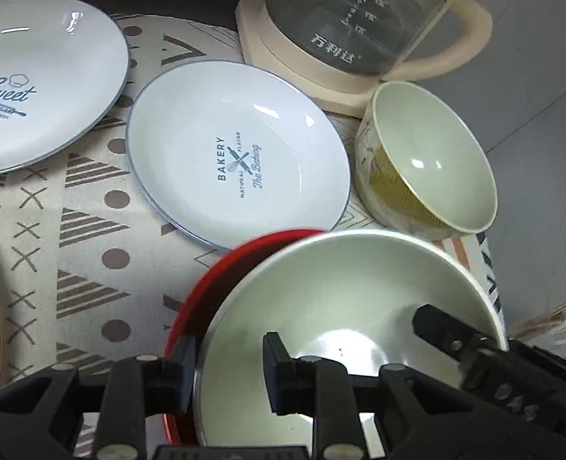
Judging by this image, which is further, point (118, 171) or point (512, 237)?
point (512, 237)

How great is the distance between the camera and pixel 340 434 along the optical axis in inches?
2.64

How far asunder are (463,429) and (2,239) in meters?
0.26

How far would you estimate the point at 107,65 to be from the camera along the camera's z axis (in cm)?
25.9

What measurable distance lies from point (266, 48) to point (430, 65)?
17.6 cm

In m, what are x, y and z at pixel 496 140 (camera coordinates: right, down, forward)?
(0.584, -0.243, 0.909)

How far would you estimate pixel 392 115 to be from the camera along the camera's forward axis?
353 mm

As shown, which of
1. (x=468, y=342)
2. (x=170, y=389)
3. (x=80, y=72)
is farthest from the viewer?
(x=80, y=72)

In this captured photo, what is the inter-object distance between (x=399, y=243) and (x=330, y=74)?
217 millimetres

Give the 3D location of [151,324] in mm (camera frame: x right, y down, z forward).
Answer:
(-81, 59, 225)

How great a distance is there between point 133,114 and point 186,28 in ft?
0.51

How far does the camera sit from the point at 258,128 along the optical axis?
320mm

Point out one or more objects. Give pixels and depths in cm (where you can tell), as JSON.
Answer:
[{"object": "glass kettle", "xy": [358, 8]}, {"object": "red plate", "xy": [235, 266]}, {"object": "smaller green bowl", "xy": [426, 163], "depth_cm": 37.8}, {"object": "large pale green bowl", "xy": [349, 302], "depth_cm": 19.8}]

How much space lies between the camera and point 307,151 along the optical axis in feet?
1.06

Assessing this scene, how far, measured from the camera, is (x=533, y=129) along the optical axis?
821 millimetres

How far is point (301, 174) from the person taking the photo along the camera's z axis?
1.053ft

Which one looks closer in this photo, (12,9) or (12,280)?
(12,280)

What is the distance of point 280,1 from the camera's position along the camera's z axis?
1.004 ft
